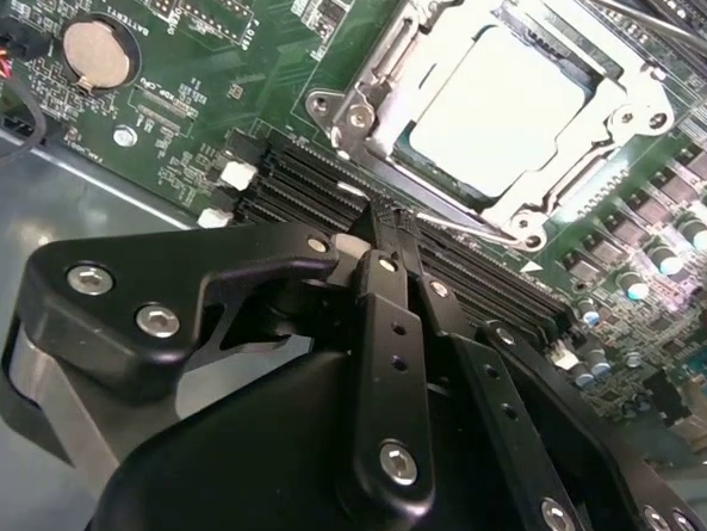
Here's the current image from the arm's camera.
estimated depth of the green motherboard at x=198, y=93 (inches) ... 6.0
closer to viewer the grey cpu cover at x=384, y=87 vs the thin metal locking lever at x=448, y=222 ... grey cpu cover
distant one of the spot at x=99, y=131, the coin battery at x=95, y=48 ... spot at x=99, y=131
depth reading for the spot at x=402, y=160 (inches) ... 6.3
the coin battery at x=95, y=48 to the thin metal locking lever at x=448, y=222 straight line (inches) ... 5.1
